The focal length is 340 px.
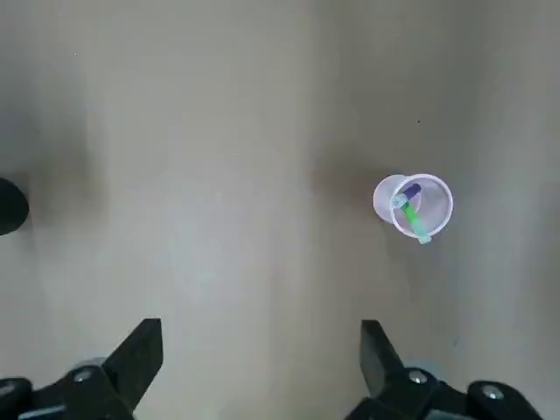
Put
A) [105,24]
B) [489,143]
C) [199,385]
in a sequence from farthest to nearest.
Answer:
[199,385] → [489,143] → [105,24]

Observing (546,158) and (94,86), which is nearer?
(94,86)

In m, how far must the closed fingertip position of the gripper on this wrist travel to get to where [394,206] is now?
0.377

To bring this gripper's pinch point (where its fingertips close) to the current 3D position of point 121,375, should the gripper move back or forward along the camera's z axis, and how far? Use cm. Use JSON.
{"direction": "back", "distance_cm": 4.8}

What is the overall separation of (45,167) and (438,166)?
642mm

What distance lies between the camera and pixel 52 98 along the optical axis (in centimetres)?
52.5

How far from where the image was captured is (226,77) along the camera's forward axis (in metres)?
0.528

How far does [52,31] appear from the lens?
509mm

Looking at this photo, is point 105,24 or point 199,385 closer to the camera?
point 105,24

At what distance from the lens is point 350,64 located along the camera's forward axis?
20.89 inches

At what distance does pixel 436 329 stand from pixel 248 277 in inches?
13.85

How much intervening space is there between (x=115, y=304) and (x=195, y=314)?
0.452 ft

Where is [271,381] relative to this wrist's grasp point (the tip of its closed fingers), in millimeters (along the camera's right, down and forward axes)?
(-10, 253, 460)

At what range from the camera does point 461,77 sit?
539 millimetres

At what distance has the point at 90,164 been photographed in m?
0.544

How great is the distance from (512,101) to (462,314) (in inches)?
14.62

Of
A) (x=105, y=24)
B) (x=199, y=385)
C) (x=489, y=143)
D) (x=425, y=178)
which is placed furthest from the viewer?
(x=199, y=385)

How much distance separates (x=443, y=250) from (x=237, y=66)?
46.0 cm

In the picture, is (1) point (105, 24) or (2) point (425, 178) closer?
(2) point (425, 178)

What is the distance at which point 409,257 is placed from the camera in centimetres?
58.6

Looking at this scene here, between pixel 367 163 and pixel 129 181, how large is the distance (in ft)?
1.277

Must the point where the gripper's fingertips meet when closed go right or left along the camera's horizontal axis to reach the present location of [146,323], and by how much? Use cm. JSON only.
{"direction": "left", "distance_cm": 4.6}

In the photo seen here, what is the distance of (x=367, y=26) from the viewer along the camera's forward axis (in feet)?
1.712

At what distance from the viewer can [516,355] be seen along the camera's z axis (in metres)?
0.622

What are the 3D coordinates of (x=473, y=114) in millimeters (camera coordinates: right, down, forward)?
(313, -164, 549)

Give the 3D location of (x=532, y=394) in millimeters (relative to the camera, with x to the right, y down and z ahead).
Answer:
(472, 338, 635)

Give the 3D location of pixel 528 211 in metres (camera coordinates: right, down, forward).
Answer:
(0.424, -0.006, 0.578)
